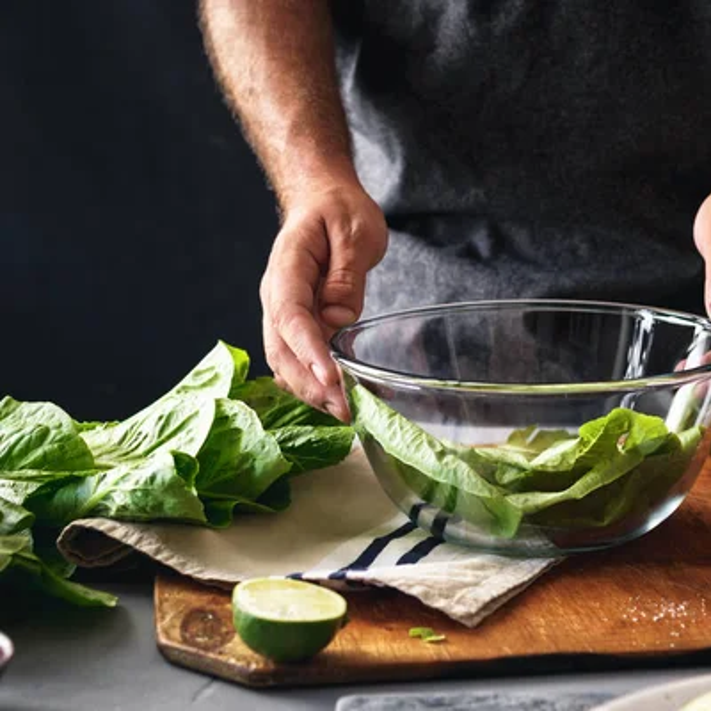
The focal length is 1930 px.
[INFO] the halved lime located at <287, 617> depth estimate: 97.8 centimeters
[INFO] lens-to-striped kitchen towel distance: 114.3 centimeters
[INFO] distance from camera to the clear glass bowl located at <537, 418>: 108.5 centimeters
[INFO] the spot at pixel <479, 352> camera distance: 126.7 centimeters
